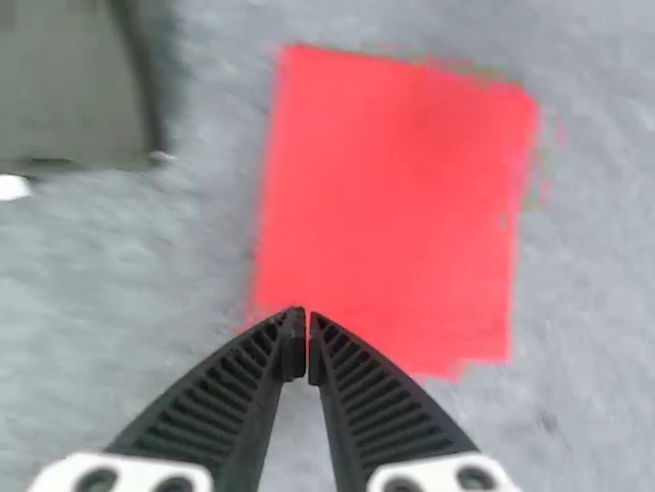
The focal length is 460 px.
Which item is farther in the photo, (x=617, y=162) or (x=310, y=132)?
(x=617, y=162)

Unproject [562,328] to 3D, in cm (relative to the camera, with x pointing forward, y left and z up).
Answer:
(32.4, -15.7, -5.7)

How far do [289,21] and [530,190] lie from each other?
18.7 centimetres

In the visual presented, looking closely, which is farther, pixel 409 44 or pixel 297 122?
pixel 409 44

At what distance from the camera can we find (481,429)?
1.049 feet

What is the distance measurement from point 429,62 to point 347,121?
0.246 feet

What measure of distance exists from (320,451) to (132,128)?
0.226 meters

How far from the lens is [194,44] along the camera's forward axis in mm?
260

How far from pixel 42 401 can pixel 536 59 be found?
365 millimetres

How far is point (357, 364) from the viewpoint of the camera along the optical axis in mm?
112

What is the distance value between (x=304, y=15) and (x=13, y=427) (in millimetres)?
290

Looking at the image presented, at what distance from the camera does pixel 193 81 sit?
262mm

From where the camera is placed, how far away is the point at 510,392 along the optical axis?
321 mm

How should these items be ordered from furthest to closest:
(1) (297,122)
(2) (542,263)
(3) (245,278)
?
(2) (542,263) → (3) (245,278) → (1) (297,122)

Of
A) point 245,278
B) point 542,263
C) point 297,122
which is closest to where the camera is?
point 297,122

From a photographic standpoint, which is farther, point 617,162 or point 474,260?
point 617,162

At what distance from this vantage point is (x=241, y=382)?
0.101 m

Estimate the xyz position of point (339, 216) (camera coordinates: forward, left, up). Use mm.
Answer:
(258, -1, 17)

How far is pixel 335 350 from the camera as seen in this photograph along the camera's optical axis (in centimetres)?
12.0

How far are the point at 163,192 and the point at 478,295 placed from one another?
0.635ft

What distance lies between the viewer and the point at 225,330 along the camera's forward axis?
0.280 m

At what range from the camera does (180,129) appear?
0.263 metres

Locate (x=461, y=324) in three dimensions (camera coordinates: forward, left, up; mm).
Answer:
(273, -73, -46)
